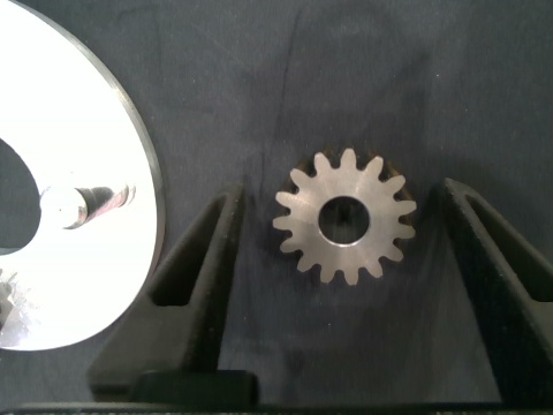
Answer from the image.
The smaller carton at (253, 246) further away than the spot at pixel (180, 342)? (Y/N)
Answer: I don't see any smaller carton in this image.
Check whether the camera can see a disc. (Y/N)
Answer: Y
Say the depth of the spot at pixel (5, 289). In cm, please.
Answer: 15.8 centimetres
